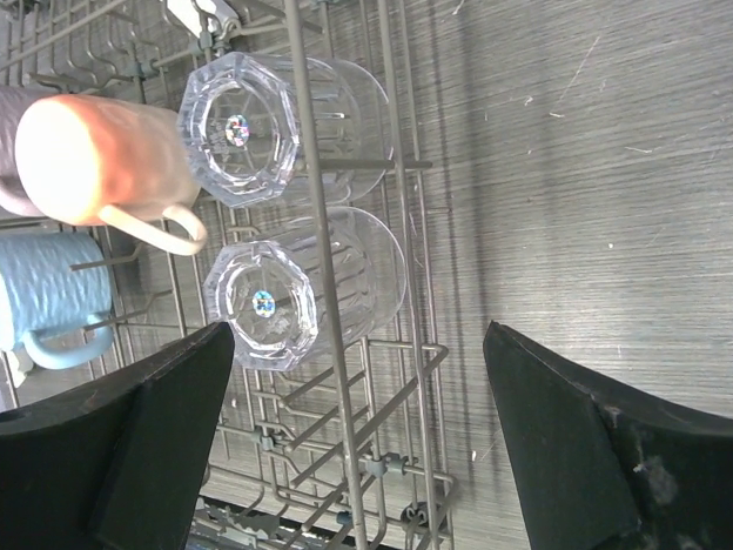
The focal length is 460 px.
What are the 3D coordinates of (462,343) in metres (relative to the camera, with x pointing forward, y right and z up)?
(0.316, 0.066, -0.047)

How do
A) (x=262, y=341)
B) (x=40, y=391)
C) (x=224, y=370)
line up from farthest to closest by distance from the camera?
(x=40, y=391) → (x=262, y=341) → (x=224, y=370)

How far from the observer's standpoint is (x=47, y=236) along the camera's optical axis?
40.8 centimetres

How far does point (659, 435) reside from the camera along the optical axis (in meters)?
0.063

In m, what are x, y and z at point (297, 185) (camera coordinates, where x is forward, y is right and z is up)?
(0.214, -0.032, 0.042)

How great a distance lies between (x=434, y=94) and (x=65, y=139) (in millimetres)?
228

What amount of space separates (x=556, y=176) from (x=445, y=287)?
0.321 feet

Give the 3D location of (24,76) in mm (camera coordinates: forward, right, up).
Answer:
(490, -368, 213)

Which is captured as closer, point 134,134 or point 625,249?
point 625,249

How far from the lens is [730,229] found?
23.4 centimetres

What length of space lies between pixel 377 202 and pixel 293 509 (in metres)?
0.279

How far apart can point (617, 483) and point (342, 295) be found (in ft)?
0.533

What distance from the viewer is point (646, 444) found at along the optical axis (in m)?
0.065

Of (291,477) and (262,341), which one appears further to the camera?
(291,477)

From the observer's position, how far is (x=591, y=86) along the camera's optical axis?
0.822 feet

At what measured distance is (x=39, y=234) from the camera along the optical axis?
40.7 centimetres

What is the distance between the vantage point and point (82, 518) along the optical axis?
7.1 cm

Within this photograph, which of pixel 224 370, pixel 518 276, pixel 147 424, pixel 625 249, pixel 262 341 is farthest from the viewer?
pixel 518 276

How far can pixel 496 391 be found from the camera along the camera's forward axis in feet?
0.457

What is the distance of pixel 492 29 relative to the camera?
10.58 inches

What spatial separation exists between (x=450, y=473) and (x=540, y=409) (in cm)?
26.5

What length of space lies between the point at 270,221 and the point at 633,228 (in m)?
0.258

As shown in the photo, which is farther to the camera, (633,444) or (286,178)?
(286,178)
